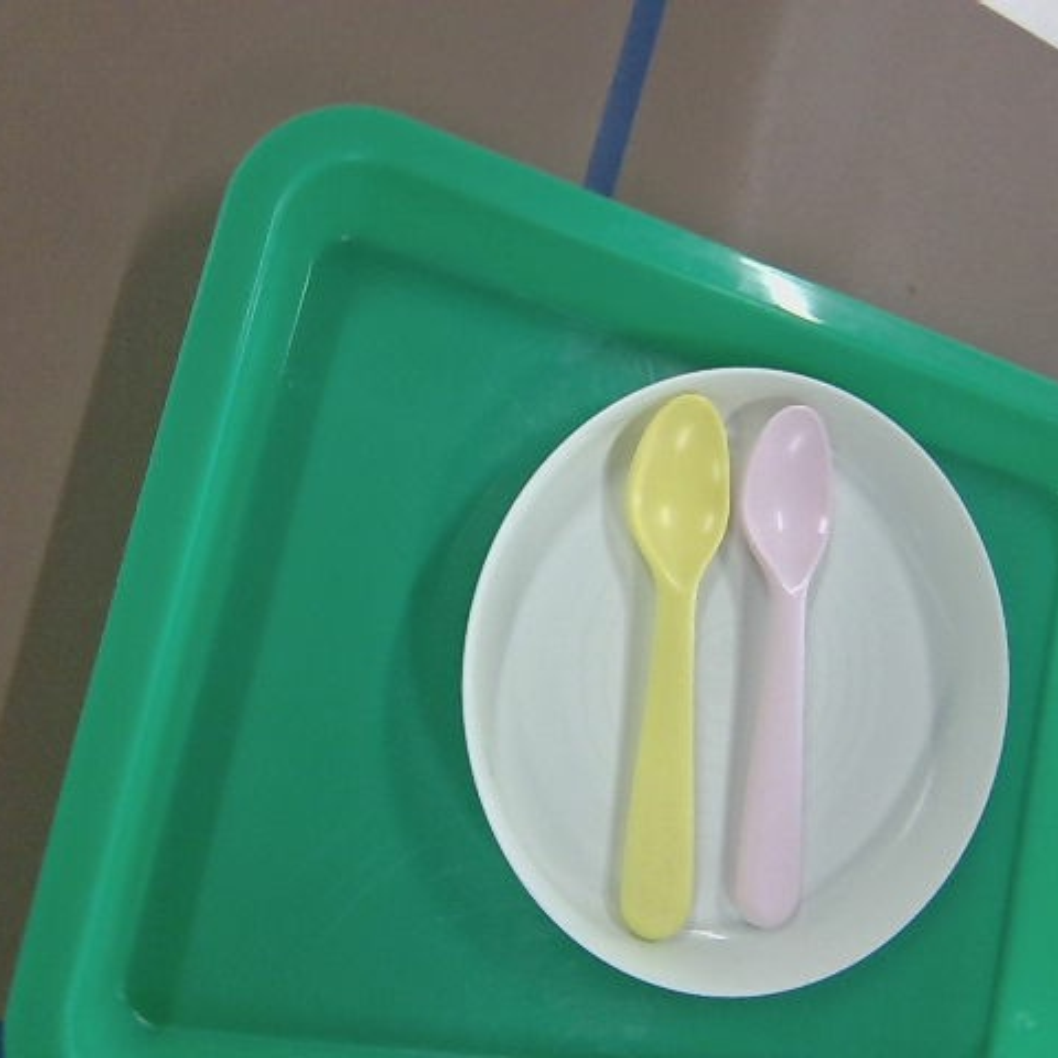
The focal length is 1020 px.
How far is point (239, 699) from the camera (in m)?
0.282
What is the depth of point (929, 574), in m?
0.350
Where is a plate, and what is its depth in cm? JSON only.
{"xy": [904, 682], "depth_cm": 35.0}
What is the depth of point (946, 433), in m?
0.355
